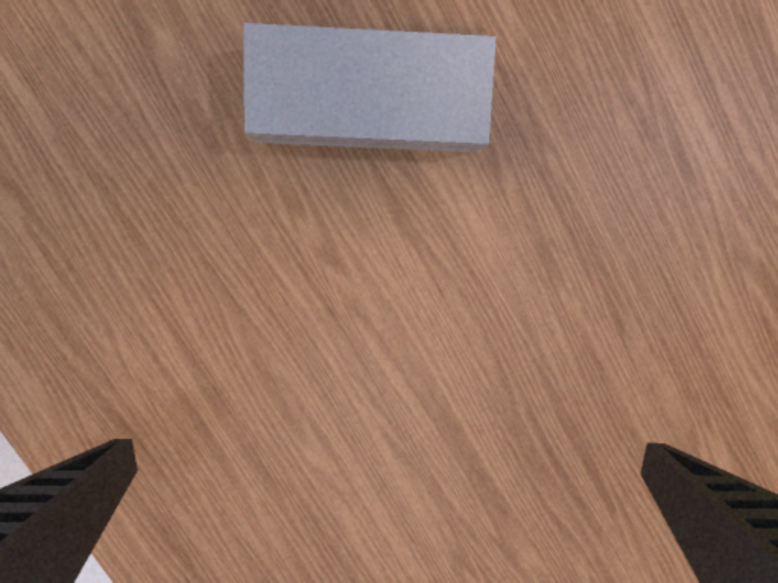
> i need the depth for pixel [350, 486]
1) 13.5 centimeters
2) 7.1 centimeters
3) 25.7 centimeters
3
> Side of pixel [350, 486] with respect to the end effector: left or right?
1) left
2) right
1
> Align with pixel [549, 512]: left or right?
1) right
2) left
1
> What planar move lines the claw up with the block at [368, 88], no forward motion?
1) left 0.9 centimeters; down 7.3 centimeters
2) left 0.9 centimeters; up 7.3 centimeters
2
